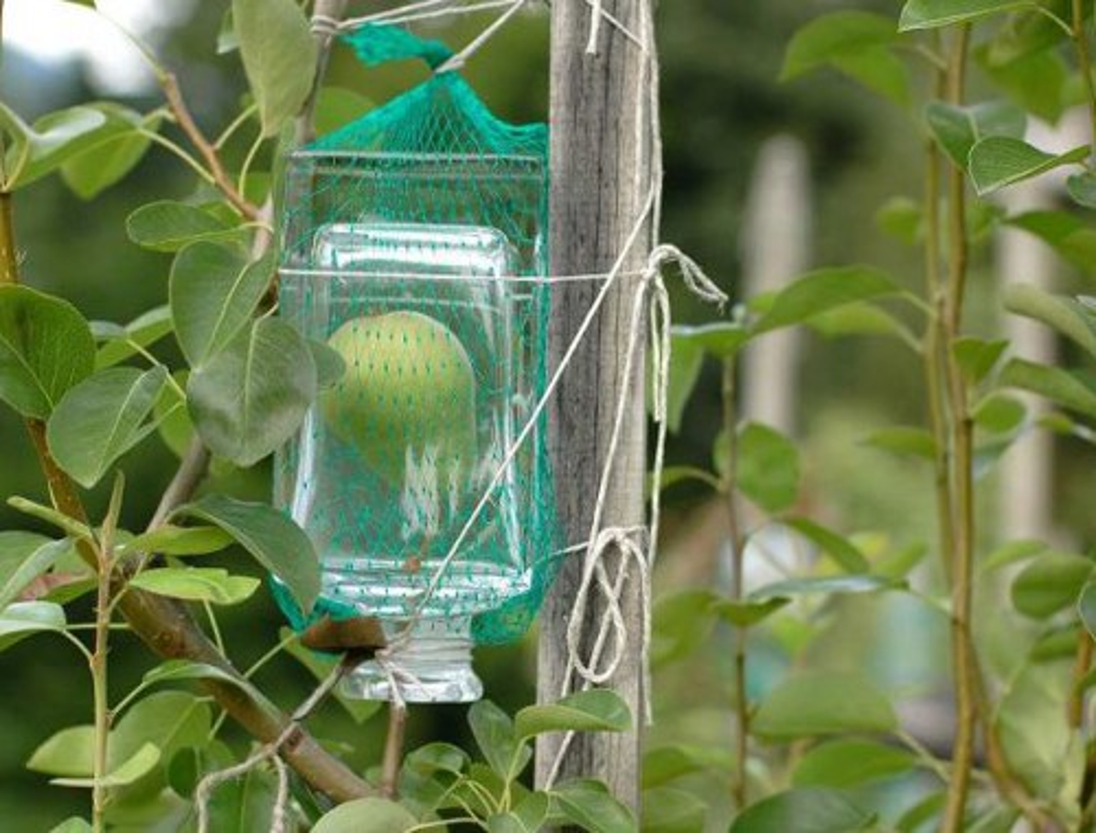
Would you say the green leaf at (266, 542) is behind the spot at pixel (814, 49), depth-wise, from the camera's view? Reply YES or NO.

NO.

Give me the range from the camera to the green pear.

It's about 1.177 meters away.

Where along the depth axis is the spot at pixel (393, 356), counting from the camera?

Looks like 1.172 meters.

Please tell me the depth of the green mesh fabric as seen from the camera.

It's 1.169 meters away.

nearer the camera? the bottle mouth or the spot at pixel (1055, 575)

The bottle mouth sits closer.

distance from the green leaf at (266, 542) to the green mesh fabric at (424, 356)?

I get 0.122 meters.

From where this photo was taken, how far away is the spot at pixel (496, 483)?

Close to 1.165 meters.

